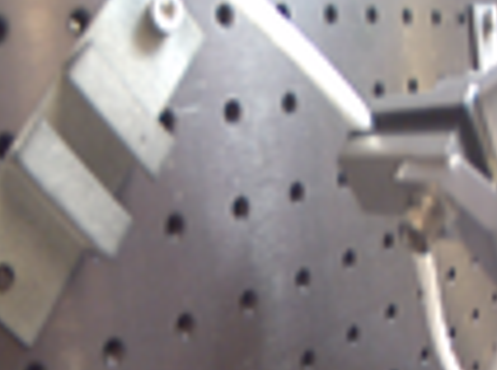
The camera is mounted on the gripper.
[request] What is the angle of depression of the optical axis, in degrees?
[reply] 56 degrees
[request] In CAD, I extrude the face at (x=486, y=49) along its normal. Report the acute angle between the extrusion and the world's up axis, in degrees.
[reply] 3 degrees
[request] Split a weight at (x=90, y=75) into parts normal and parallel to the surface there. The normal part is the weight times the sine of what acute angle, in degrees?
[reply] 87 degrees
